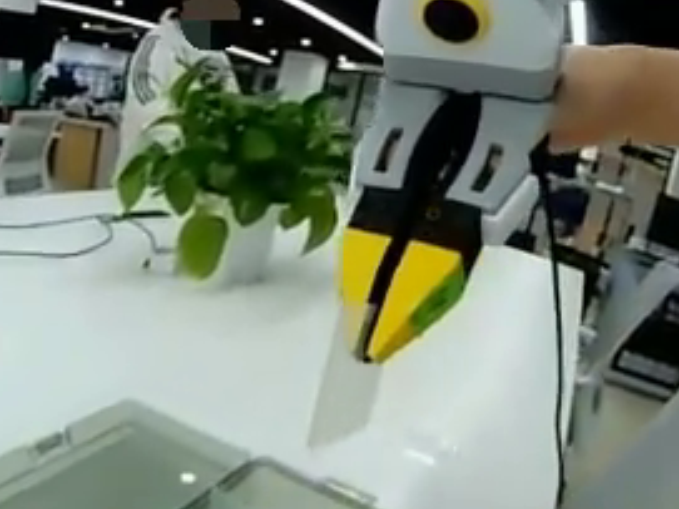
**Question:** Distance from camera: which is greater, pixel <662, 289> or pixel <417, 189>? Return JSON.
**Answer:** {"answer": "pixel <662, 289>"}

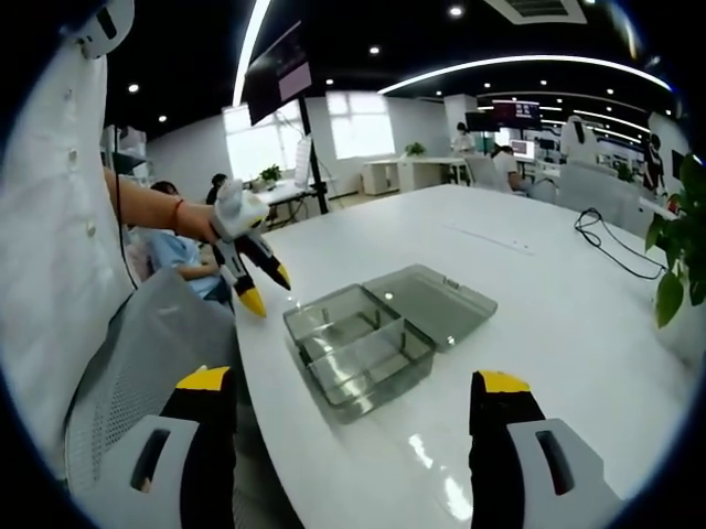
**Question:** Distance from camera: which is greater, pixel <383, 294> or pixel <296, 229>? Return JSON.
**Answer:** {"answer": "pixel <296, 229>"}

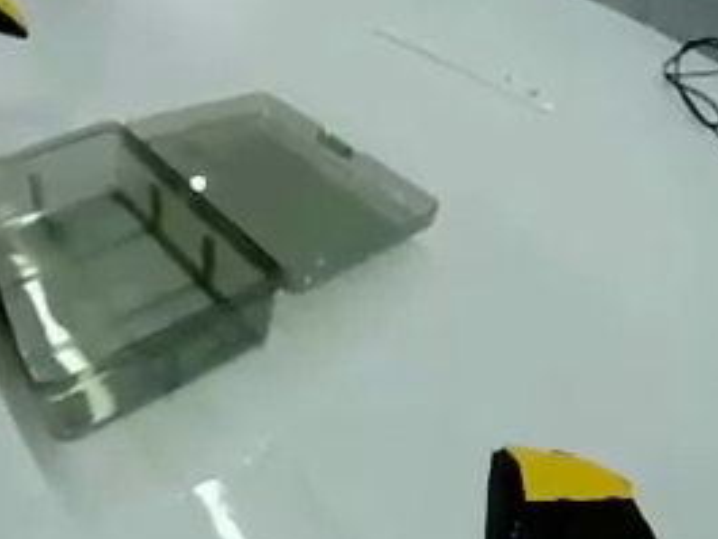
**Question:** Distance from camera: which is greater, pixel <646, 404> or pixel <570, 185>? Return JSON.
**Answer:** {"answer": "pixel <570, 185>"}

